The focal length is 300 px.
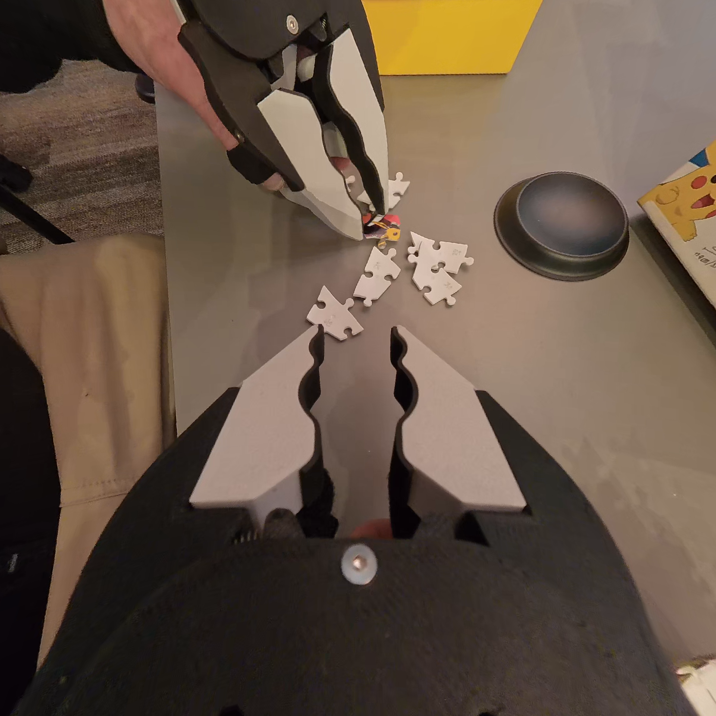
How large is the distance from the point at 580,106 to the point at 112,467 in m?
0.43

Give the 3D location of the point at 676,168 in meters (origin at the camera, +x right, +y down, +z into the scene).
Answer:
(0.242, -0.144, 0.229)

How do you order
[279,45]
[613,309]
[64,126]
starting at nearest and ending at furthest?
[279,45]
[613,309]
[64,126]

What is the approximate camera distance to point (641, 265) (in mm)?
203

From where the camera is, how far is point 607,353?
7.25 inches

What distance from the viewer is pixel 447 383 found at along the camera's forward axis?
0.316 feet

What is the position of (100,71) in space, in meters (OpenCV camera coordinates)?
(-1.172, -1.305, 1.369)

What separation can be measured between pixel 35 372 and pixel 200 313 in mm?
97

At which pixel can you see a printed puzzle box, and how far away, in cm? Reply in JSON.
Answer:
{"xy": [685, 217], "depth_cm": 18.2}

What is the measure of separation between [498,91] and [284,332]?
28.2cm

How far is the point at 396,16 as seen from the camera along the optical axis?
23.0cm

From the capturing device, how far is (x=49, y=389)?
17.4 centimetres

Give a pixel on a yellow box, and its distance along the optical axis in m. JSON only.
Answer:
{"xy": [445, 35], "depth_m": 0.240}

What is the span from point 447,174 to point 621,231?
0.12 meters

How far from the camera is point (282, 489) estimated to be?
2.59 inches

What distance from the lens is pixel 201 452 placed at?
0.07m

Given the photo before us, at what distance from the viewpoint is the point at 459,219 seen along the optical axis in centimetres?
21.9

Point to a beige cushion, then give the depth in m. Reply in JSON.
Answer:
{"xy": [77, 348], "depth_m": 0.187}

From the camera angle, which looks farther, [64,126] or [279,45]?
[64,126]

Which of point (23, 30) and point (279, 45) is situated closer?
point (279, 45)
